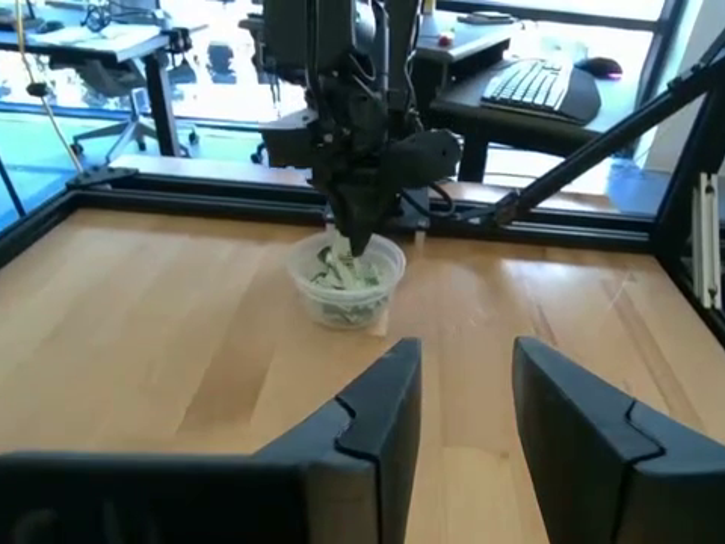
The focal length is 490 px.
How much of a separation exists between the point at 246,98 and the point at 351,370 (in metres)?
2.865

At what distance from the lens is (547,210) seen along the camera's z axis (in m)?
0.620

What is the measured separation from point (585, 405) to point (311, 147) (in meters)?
0.343

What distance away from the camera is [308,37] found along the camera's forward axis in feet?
1.096

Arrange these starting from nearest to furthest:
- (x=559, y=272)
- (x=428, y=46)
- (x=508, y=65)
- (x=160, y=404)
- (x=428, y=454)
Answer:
(x=428, y=454) < (x=160, y=404) < (x=559, y=272) < (x=428, y=46) < (x=508, y=65)

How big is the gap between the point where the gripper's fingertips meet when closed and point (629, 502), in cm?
5.5

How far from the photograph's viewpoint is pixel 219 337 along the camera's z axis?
438 millimetres

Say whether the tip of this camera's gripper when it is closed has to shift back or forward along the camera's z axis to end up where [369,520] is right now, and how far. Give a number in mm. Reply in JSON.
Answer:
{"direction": "back", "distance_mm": 48}

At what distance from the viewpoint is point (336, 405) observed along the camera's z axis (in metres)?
0.072

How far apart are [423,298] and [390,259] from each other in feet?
0.197

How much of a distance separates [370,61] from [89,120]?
3.213m

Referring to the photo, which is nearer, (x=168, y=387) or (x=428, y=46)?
(x=168, y=387)

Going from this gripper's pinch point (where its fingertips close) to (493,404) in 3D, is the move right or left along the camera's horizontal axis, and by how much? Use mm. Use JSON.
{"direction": "right", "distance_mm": 83}

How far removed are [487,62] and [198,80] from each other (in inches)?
88.51

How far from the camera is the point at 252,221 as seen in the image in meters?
0.616

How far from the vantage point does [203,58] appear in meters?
2.882

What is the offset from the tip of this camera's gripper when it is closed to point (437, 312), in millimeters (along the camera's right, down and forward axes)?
(54, 19, 369)

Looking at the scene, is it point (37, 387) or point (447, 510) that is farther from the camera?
point (37, 387)

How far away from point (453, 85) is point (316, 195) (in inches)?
20.39

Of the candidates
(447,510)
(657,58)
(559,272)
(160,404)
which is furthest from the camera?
(657,58)

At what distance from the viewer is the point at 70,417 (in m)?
0.362

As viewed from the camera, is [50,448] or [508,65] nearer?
[50,448]

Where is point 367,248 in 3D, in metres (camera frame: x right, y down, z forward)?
(0.006, -0.023, 0.483)

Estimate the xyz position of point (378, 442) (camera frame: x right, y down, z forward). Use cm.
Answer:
(0.2, 2.2, 6.2)

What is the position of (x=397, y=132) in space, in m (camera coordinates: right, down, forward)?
(0.034, -0.128, 0.450)

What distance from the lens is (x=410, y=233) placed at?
0.594 meters

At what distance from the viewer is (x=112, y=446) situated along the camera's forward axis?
1.126 ft
